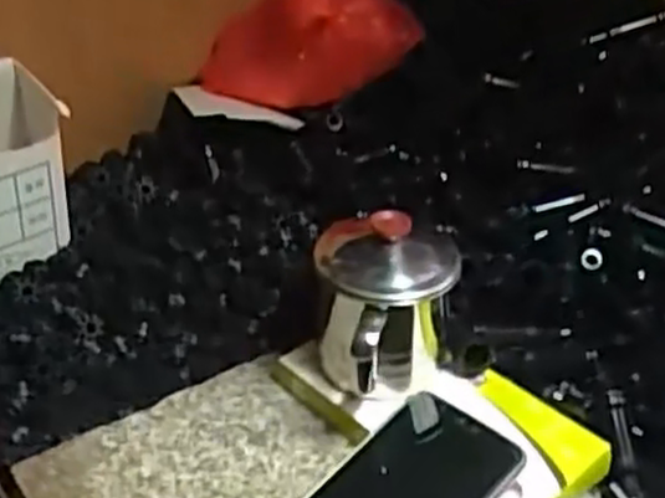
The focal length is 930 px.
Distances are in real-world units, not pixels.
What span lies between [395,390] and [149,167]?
30.6cm

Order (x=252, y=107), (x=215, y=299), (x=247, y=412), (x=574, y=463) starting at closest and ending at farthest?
(x=574, y=463) → (x=247, y=412) → (x=215, y=299) → (x=252, y=107)

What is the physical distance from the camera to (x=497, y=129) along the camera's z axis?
74.3cm

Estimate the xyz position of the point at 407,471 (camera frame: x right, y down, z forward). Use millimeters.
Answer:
(43, 130, 553)

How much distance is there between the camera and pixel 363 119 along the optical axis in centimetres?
75.0

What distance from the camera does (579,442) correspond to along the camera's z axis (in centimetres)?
52.7

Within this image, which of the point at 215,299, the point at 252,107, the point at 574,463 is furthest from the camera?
the point at 252,107

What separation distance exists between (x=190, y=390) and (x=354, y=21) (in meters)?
0.295

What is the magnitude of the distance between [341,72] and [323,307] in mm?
221

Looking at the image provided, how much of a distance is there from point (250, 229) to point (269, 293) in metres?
0.055

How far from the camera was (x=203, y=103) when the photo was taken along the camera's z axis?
72.2 cm

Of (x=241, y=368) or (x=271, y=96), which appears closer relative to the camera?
(x=241, y=368)

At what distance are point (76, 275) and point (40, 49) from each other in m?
0.157

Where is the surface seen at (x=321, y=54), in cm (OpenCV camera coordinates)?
(-0.9, -14.9, 70.6)

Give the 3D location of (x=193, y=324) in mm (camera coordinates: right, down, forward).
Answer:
(-93, 51, 622)

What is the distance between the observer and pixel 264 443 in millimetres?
548

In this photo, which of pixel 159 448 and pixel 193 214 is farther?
pixel 193 214

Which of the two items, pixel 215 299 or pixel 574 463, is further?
pixel 215 299

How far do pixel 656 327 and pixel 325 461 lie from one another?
227 millimetres

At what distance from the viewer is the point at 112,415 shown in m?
0.573

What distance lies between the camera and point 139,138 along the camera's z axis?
2.403 feet

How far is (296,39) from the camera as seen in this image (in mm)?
665

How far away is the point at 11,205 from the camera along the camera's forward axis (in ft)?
1.996
